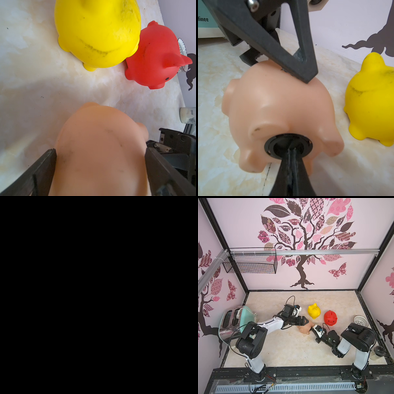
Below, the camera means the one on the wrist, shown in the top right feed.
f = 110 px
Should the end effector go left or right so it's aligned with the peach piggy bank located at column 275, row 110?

Left.

